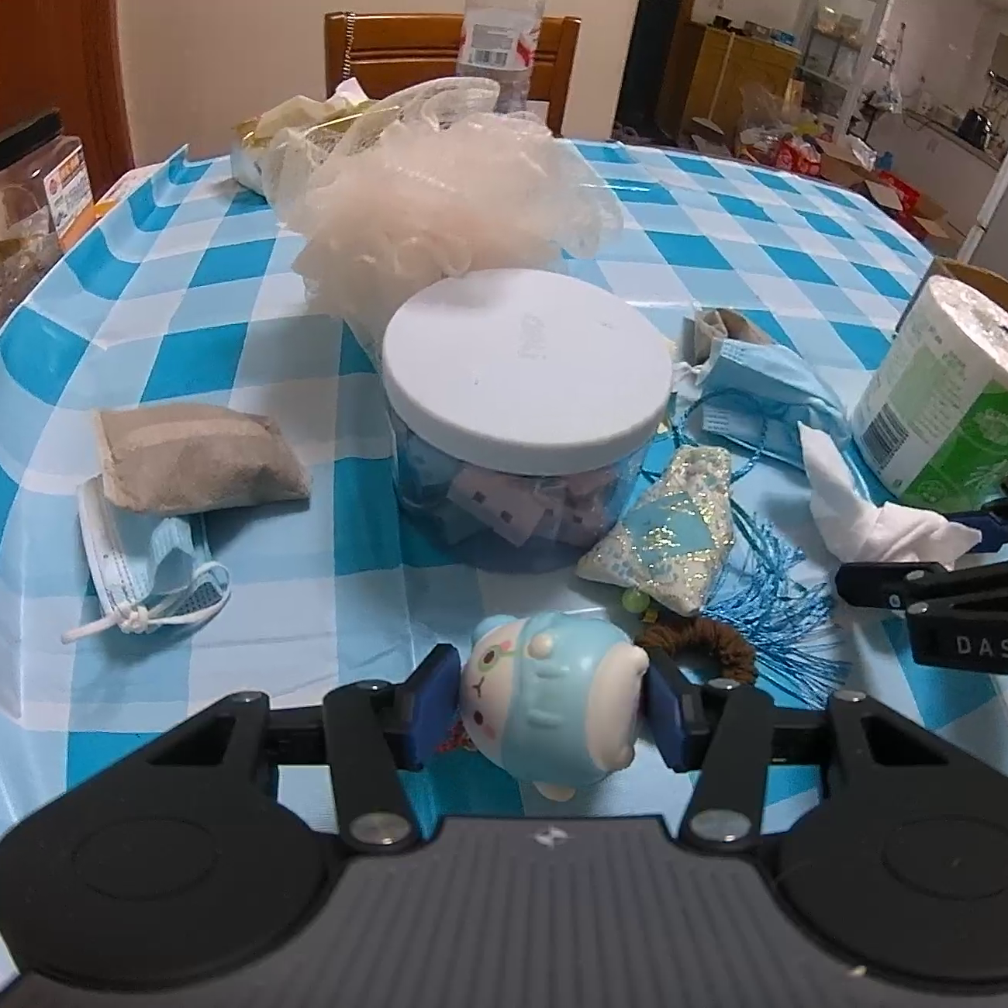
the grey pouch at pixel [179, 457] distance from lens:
17.3 cm
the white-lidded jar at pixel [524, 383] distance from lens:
17.0 cm
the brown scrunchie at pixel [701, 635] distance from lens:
19.1 cm
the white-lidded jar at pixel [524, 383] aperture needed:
8.1 cm
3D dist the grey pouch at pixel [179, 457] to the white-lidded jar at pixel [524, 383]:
12.4 cm
